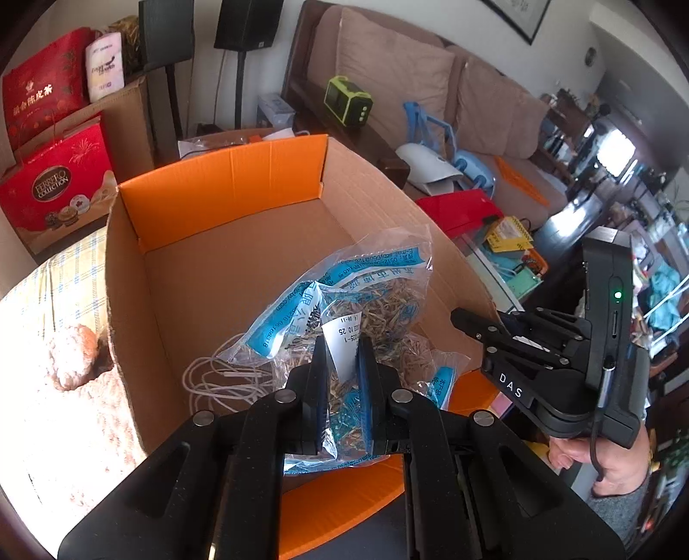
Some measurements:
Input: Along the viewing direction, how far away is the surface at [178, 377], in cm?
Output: 18.6 centimeters
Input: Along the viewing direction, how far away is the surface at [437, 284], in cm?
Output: 23.9 centimeters
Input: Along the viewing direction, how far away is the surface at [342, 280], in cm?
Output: 13.3 centimeters
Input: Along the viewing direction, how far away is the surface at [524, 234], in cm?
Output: 58.6 centimeters
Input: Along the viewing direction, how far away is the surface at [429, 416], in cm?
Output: 6.8 centimeters
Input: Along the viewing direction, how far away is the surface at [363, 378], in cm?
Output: 9.0 centimeters
